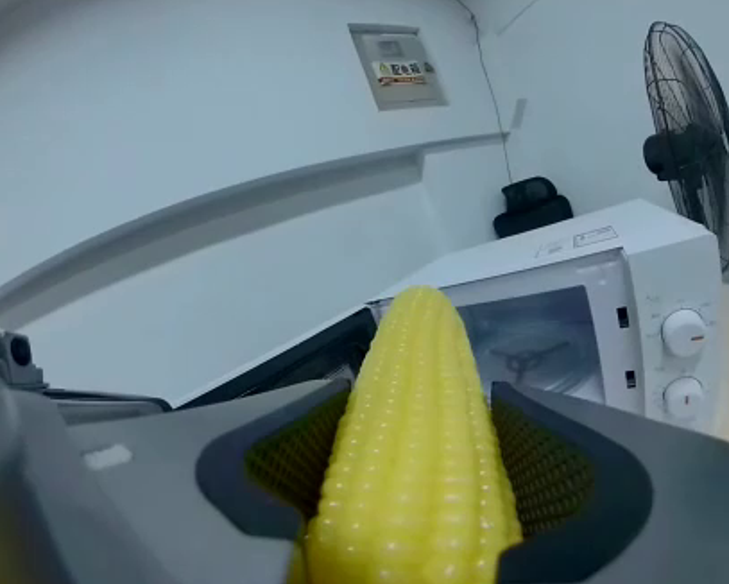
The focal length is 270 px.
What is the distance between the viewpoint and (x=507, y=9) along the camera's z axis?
0.939 meters

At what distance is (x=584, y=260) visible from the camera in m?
0.205

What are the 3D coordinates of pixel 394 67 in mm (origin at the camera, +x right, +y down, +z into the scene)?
(107, -1165, 1129)

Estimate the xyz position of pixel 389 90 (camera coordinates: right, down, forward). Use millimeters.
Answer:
(85, -992, 1126)

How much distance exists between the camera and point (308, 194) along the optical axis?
1.176 metres

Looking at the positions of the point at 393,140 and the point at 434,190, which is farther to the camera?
the point at 434,190

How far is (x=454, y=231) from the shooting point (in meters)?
1.293

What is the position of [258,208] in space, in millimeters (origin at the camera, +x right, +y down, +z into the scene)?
(-461, -342, 1125)

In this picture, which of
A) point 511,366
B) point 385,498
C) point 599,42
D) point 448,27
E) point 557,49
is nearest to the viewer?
point 385,498

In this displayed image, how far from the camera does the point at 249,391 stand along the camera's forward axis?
1.049 ft

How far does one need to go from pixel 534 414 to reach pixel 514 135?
1799mm

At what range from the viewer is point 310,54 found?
0.991 meters

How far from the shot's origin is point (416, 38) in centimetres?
115.1

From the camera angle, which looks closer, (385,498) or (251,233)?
(385,498)

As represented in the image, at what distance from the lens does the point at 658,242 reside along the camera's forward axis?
13.7 cm

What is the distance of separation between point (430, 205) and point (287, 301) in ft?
2.754

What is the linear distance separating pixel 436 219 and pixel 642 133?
113.5 centimetres

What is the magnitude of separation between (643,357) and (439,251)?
1.237 meters

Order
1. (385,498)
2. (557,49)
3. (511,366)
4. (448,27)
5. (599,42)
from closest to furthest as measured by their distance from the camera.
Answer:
(385,498) < (511,366) < (599,42) < (557,49) < (448,27)

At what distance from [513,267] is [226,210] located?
1155mm

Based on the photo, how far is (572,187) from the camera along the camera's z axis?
3.839 ft

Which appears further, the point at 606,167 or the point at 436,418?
the point at 606,167
